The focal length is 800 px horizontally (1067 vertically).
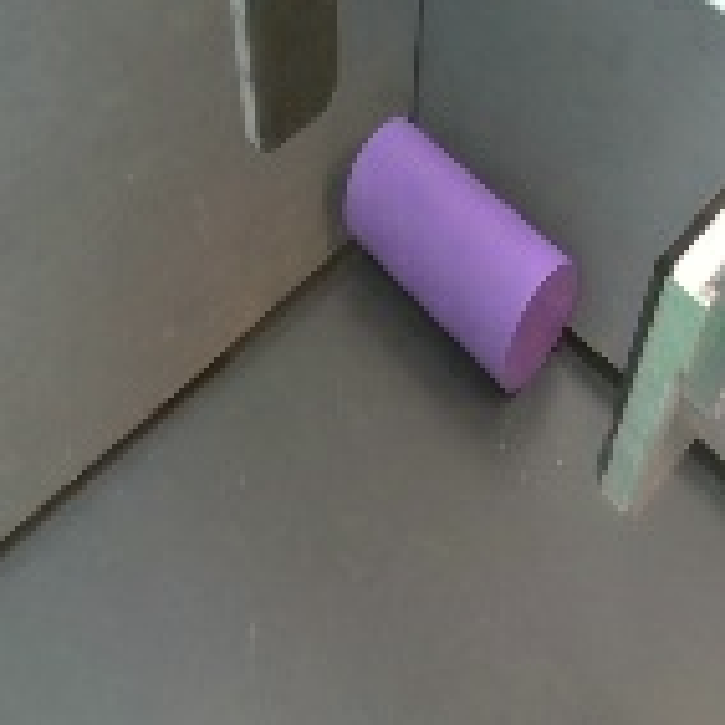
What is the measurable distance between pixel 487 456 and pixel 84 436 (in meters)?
0.169

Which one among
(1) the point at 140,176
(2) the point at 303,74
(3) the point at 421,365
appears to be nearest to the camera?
(2) the point at 303,74

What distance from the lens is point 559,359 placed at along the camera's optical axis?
0.366 m

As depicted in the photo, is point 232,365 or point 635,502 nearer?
point 635,502

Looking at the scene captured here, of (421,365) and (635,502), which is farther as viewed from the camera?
(421,365)

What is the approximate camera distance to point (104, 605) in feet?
1.020

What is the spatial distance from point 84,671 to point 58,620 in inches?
0.81

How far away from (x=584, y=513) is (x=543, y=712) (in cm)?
6.9

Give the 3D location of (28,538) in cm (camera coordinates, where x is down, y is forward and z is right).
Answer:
(5.4, 32.6, -13.6)

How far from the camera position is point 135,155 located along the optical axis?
1.124 ft

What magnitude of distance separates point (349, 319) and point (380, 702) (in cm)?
14.3

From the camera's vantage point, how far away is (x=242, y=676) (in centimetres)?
29.5

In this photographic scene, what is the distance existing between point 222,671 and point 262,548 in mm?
41

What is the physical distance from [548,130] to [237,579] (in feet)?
0.682

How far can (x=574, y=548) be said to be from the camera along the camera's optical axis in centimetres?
31.7

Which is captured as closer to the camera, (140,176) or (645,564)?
(645,564)

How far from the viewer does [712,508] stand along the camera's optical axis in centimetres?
32.4

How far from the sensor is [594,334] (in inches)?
13.94

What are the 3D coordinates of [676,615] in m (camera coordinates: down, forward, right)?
(0.074, 0.302, 0.122)

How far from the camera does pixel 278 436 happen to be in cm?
34.8

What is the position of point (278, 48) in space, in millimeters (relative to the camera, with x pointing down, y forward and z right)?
(-48, 166, -17)

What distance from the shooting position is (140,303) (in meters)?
0.344

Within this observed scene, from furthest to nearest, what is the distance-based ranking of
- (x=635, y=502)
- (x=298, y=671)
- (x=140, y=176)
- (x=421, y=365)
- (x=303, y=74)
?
(x=421, y=365)
(x=140, y=176)
(x=298, y=671)
(x=303, y=74)
(x=635, y=502)
